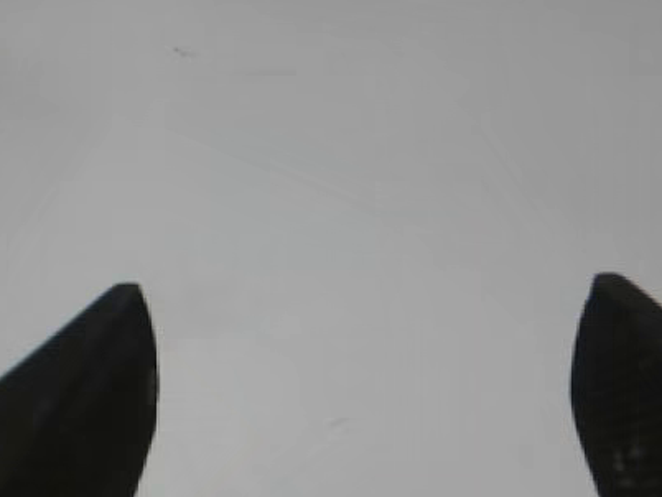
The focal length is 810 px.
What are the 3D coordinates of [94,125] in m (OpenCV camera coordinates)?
(-0.118, -0.062, 0.410)

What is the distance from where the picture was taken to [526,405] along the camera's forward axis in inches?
13.01

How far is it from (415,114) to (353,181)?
0.054m

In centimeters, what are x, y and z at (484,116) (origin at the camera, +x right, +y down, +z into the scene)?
(8.0, -6.9, 41.1)

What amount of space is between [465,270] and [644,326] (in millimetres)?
263

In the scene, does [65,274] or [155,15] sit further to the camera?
[155,15]

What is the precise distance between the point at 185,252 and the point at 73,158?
0.262ft

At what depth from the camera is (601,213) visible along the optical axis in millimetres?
379

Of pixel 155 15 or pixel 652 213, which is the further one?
pixel 155 15

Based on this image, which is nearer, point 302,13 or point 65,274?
point 65,274

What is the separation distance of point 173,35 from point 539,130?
206 mm

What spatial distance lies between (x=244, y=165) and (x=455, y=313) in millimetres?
127

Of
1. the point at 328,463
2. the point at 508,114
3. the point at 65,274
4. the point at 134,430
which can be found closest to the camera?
the point at 134,430

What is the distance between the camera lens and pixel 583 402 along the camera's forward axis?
0.119 m

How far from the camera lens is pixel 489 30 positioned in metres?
0.445

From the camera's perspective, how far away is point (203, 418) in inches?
13.01

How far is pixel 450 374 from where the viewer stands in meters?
0.338

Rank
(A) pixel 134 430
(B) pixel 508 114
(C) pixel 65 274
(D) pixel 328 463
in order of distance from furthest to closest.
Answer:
(B) pixel 508 114 > (C) pixel 65 274 > (D) pixel 328 463 > (A) pixel 134 430

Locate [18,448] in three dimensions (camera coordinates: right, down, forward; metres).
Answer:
(-0.029, 0.018, 0.080)

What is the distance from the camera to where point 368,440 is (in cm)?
32.5

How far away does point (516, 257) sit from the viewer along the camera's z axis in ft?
1.203

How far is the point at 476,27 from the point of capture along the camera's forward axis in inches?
17.58

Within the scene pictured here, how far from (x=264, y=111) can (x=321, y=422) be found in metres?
0.167
